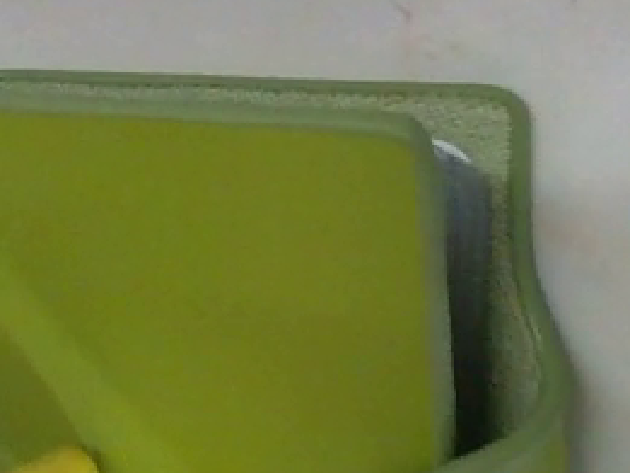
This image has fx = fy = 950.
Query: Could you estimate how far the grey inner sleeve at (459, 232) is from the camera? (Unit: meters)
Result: 0.098
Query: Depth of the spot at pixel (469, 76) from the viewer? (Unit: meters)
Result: 0.095
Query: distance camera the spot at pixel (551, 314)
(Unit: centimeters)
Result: 9.7
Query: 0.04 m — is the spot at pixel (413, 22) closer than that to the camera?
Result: No
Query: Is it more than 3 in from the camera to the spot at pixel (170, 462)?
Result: Yes
